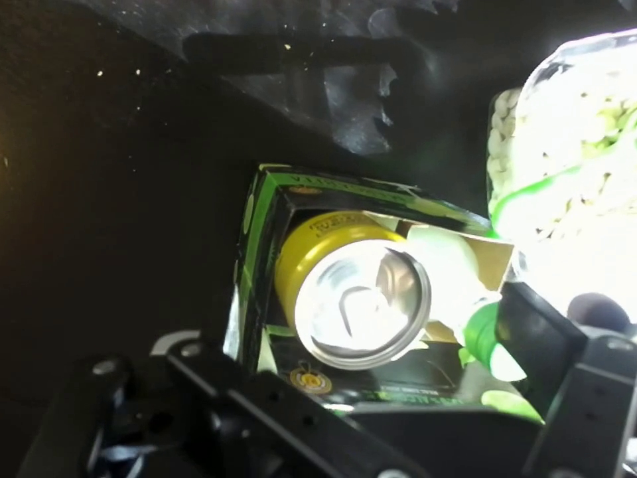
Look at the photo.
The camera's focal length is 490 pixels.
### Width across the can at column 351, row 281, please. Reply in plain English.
Measured across, the can at column 351, row 281 comes to 51 millimeters.

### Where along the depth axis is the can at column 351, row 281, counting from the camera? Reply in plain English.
The range from the camera to the can at column 351, row 281 is 180 millimeters.

